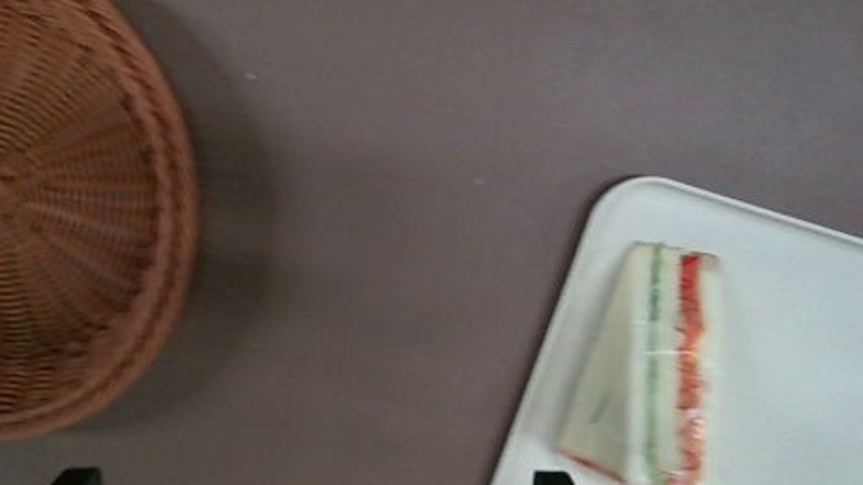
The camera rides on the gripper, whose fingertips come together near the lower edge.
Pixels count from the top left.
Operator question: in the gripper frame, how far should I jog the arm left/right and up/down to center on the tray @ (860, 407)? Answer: 304 mm to the right and 88 mm down
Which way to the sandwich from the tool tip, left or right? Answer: right
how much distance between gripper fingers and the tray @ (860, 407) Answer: 409 mm
